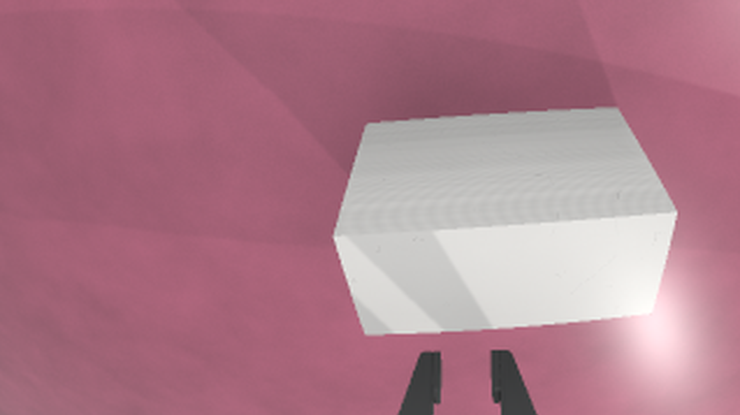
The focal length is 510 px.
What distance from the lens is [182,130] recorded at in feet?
0.519

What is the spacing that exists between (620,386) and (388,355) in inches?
4.55

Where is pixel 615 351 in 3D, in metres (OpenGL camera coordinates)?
(0.107, -0.066, -0.200)

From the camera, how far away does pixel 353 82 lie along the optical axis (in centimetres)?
14.0

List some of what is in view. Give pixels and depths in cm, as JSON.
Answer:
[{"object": "block", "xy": [502, 223], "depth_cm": 10.1}]

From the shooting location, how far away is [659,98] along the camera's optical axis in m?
0.128

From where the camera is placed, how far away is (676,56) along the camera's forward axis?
0.119 metres

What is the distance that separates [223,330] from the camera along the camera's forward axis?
221 millimetres

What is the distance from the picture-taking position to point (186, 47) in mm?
140

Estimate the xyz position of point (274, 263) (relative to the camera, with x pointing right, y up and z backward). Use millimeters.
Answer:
(-36, -21, -189)

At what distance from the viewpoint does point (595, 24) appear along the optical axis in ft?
0.389

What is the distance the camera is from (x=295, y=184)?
165mm
